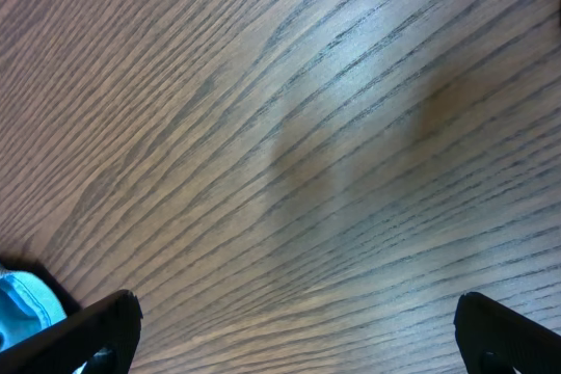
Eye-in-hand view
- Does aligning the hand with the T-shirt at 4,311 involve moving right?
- no
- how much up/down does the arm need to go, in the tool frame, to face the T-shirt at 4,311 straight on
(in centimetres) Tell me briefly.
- 11.1 cm down in the wrist view.
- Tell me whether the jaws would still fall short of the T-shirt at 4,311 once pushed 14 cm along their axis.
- no
